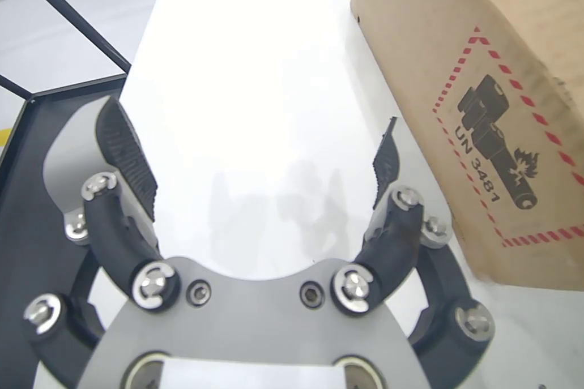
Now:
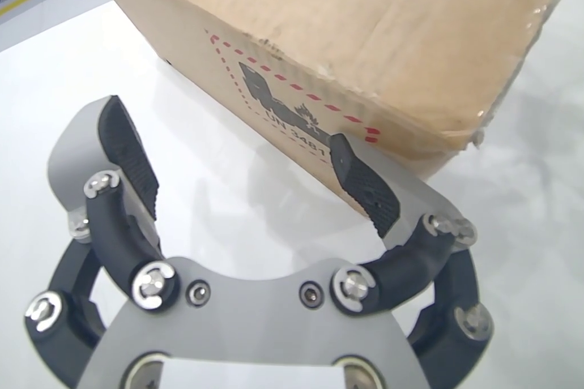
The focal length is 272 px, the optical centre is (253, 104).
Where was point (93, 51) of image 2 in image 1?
[273, 11]
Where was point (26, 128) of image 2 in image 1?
[198, 69]
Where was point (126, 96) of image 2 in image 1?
[310, 70]
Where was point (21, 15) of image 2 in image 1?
out of view
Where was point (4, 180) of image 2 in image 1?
[173, 114]
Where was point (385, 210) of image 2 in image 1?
on the gripper
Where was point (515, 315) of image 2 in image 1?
out of view
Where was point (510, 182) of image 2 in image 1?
out of view
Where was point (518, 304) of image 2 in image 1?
out of view
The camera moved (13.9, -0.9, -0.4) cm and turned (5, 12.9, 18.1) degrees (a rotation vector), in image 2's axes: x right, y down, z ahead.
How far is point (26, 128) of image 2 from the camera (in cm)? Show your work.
Match in image 1: (198, 69)
Lens distortion: too large to triangulate
Depth by eye ≈ 33.9 cm
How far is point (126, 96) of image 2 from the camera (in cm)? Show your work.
Match in image 1: (310, 70)
Lens distortion: small
With the camera's turn undone = (310, 70) rotated by (-5, -12.9, -18.1) degrees = (239, 88)
Disparity in x = 239 - 126 = 113 px
Pixels from centre = 239 - 253 = -14 px
Depth = (focal length · move right - pixels from centre · move ahead) / disparity = (272 · 13.9 - (-14) · (-0.4)) / 113 = (3780.8 - 5.6) / 113 = 3775.2 / 113 = 33.4 cm
